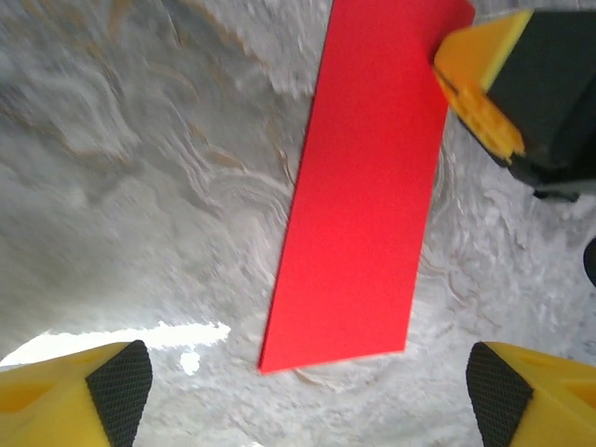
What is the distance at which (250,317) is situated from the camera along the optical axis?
149 mm

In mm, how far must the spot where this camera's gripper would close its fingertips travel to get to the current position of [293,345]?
80

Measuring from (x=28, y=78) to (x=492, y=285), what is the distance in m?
0.326

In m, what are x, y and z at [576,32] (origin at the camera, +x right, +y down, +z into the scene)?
(0.109, -0.076, 0.143)

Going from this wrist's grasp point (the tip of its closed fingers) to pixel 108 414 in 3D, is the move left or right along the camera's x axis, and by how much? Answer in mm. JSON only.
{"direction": "left", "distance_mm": 42}

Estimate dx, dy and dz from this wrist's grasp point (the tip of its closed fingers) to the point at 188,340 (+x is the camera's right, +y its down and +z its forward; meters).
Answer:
(-0.043, 0.008, 0.040)

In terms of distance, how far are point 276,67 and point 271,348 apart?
0.115 m

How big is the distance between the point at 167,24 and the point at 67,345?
98 mm

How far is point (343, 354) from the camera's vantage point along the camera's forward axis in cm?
19.6

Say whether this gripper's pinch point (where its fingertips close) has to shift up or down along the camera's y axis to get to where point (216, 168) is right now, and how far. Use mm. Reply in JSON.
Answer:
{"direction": "up", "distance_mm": 54}

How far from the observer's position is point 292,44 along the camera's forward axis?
131 millimetres

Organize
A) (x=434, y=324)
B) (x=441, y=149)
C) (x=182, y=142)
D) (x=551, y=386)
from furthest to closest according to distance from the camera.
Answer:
1. (x=434, y=324)
2. (x=441, y=149)
3. (x=182, y=142)
4. (x=551, y=386)

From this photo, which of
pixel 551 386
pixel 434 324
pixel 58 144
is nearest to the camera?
pixel 551 386

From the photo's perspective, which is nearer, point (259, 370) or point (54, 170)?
point (54, 170)

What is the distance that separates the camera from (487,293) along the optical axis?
0.305 metres

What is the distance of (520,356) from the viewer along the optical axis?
0.079m

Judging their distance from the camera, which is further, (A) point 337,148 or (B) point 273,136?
(A) point 337,148

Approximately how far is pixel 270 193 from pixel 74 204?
0.065 meters

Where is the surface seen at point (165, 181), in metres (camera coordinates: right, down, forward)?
(-0.043, -0.013, 0.114)

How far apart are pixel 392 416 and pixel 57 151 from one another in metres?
0.250

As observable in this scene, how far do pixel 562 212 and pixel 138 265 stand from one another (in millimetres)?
424

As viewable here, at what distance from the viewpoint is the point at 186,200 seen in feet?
0.393

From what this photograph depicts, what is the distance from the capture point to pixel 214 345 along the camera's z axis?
0.141 m

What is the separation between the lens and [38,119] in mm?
90

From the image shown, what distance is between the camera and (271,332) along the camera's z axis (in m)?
0.158

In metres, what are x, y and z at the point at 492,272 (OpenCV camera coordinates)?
(0.156, 0.040, 0.299)
